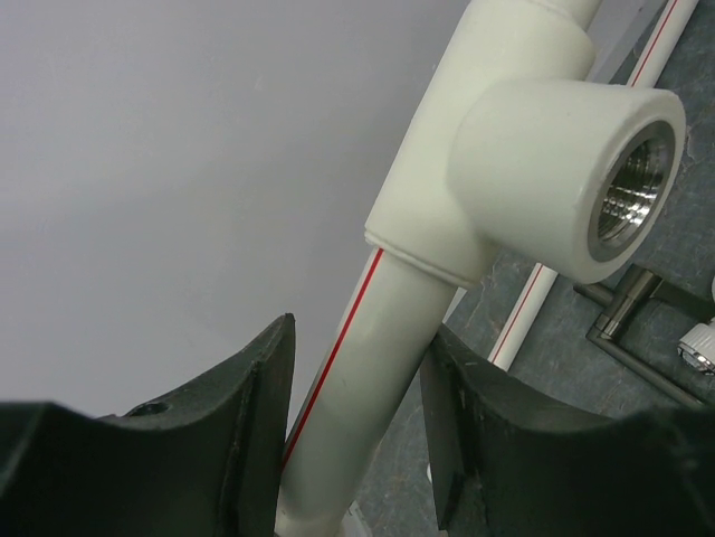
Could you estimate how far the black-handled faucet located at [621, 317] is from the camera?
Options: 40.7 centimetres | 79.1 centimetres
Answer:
40.7 centimetres
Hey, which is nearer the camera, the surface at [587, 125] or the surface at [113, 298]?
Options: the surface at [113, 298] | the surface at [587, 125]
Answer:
the surface at [587, 125]
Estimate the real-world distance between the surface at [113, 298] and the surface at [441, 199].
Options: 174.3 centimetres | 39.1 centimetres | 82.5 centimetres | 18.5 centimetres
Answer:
39.1 centimetres
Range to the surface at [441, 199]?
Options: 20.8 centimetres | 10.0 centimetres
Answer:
10.0 centimetres
